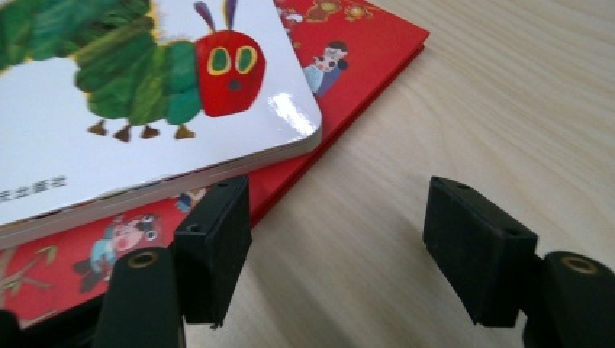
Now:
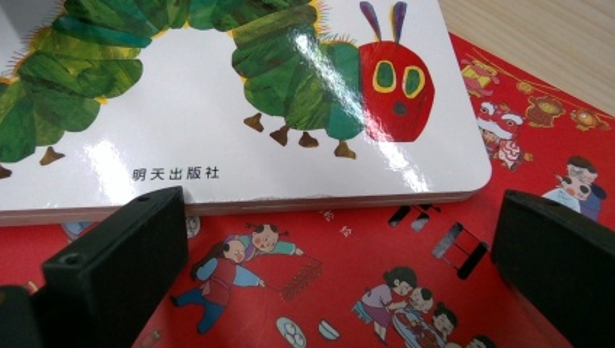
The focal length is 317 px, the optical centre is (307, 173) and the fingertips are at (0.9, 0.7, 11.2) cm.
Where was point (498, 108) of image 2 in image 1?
[286, 10]
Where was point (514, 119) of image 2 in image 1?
[295, 18]
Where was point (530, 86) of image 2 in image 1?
out of view
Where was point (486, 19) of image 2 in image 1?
out of view
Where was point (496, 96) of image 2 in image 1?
[288, 2]
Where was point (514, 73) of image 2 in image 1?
out of view
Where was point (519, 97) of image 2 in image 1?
[307, 1]
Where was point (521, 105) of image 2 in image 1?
[306, 6]
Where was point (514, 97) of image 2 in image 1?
[302, 2]
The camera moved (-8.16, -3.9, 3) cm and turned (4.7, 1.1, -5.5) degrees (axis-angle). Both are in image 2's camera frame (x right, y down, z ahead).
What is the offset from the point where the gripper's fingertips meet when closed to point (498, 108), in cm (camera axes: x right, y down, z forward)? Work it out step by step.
Same point in image 1: (286, 10)
Lens distortion: small
Without the rotation = (286, 10) rotated by (-4.7, -1.1, 5.5) degrees = (295, 40)
Shift in x = 295 - 498 = -203 px
Pixels from centre = 295 - 307 = -12 px
Depth = (focal length * move right - pixels from centre * move ahead) / shift = (317 * (-8.16) - (-12) * 3) / (-203) = (-2586.72 - (-36)) / (-203) = -2550.72 / (-203) = 12.6 cm
Right of the camera ~ 7.7 cm
Down from the camera ~ -2.7 cm
Offset = (right, down, depth) - fingertips = (7.7, -2.7, 12.6) - (0.9, 0.7, 11.2) = (6.8, -3.4, 1.4) cm
Would the fingertips close on that exact spot? no
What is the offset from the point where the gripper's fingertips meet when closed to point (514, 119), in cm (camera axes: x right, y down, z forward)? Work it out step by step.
Same point in image 1: (295, 18)
Lens distortion: small
Without the rotation = (295, 18) rotated by (-4.7, -1.1, 5.5) degrees = (303, 48)
Shift in x = 303 - 514 = -211 px
Pixels from centre = 303 - 307 = -4 px
Depth = (focal length * move right - pixels from centre * move ahead) / shift = (317 * (-8.16) - (-4) * 3) / (-211) = (-2586.72 - (-12)) / (-211) = -2574.72 / (-211) = 12.2 cm
Right of the camera = (x - centre x) * depth / focal length = (514 - 307) * 12.2 / 317 = 8.0 cm
Down from the camera = (y - centre y) * depth / focal length = (119 - 173) * 12.2 / 317 = -2.1 cm
Offset = (right, down, depth) - fingertips = (8.0, -2.1, 12.2) - (0.9, 0.7, 11.2) = (7.1, -2.8, 1.0) cm
Would the fingertips close on that exact spot? no
